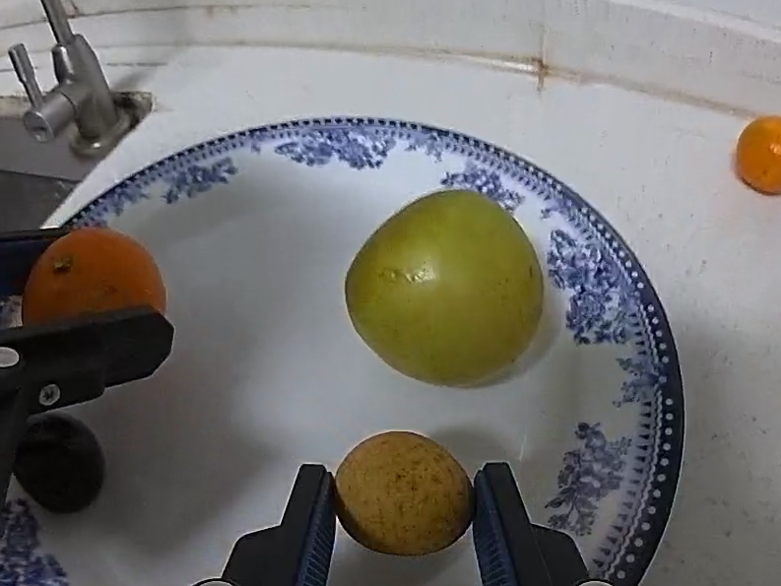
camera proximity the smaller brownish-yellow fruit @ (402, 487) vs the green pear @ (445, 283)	the smaller brownish-yellow fruit
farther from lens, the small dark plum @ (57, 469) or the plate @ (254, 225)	the plate
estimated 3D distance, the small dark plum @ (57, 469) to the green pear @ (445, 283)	0.108 m
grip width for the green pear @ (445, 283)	0.046 m
